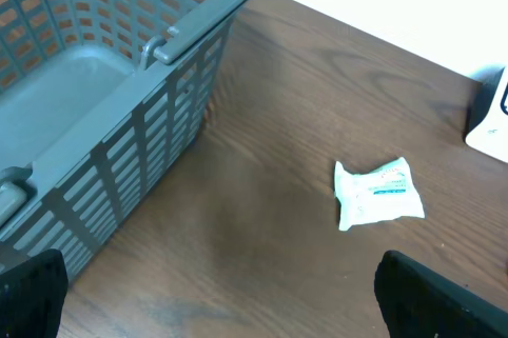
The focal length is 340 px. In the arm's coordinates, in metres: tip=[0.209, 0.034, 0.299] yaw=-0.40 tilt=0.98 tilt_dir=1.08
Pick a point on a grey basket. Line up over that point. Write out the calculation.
Grey basket: at (30, 146)
Where the gripper would land: (179, 322)
Offset right in the picture ≈ -0.197 m
Offset up in the picture ≈ 0.192 m
Picture right, in the arm's axes = (cos(yaw), sin(yaw)) = (cos(-0.40), sin(-0.40)) = (0.921, -0.389)
Picture up, in the arm's axes = (-sin(yaw), cos(yaw)) = (0.389, 0.921)
Move = offset right × picture right + offset up × picture up = -0.197 × (0.921, -0.389) + 0.192 × (0.389, 0.921) = (-0.107, 0.253) m
Goal = tip + move = (0.209, 0.034) + (-0.107, 0.253) = (0.102, 0.287) m
Distance to move = √((-0.107)² + 0.253²) = 0.275 m
Lined up already (within 0.02 m)? 0.275 ≥ 0.02, so no
